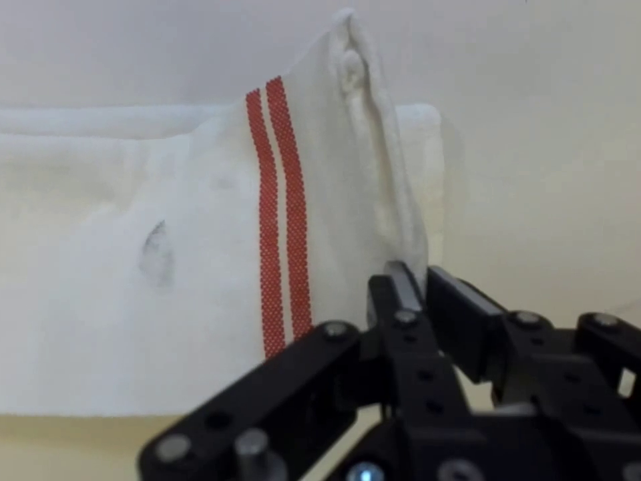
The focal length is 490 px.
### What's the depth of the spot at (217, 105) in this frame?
roughly 27 cm

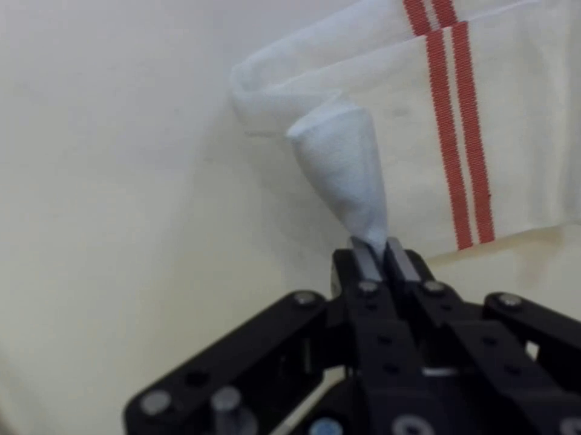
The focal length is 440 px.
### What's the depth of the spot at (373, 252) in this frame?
roughly 16 cm

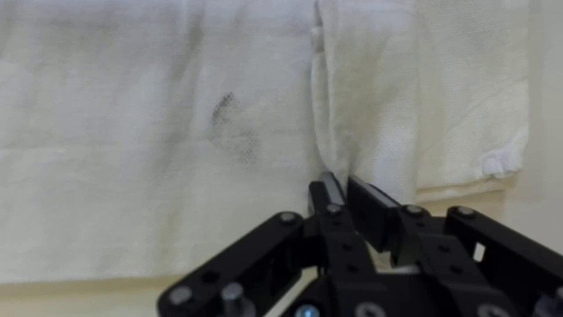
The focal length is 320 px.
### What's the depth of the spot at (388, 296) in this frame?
roughly 8 cm

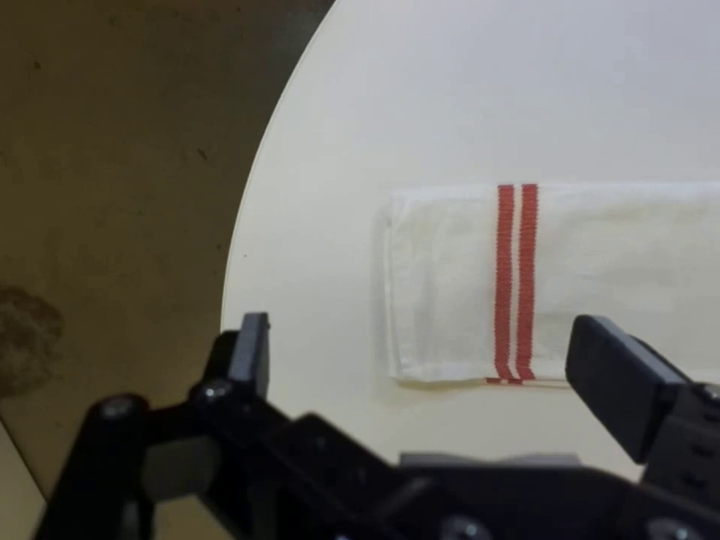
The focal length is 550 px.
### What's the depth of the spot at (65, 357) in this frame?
roughly 128 cm

